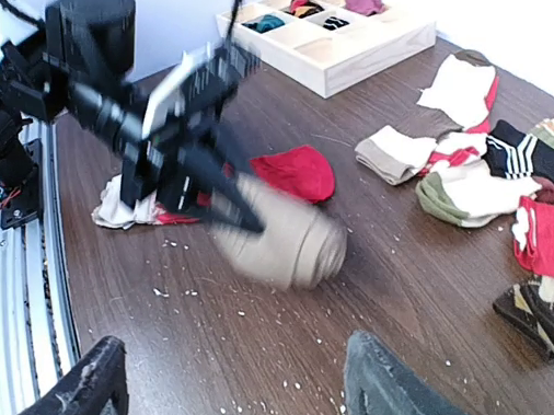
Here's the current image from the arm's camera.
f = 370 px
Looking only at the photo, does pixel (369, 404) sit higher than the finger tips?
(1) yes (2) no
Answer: 2
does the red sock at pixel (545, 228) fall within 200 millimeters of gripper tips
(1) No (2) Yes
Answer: 1
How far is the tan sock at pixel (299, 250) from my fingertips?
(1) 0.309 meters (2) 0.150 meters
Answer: 2
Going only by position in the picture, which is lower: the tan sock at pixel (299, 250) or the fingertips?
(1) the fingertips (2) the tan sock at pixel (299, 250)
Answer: 1
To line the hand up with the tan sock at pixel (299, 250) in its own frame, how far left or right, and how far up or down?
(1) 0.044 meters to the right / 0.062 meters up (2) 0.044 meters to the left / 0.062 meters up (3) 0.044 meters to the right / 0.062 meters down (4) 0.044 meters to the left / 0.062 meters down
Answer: 3
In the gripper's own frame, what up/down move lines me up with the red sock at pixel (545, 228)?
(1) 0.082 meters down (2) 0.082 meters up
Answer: 1
